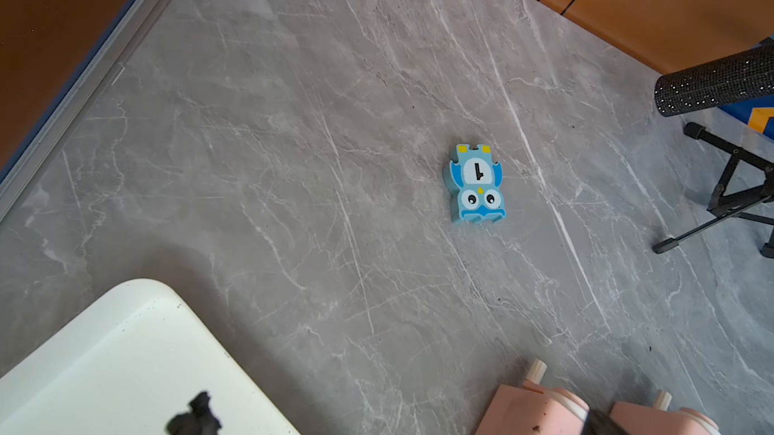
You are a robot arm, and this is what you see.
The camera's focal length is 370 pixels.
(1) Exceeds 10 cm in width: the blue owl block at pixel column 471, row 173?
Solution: no
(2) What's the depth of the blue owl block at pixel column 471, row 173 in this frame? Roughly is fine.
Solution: 14 in or so.
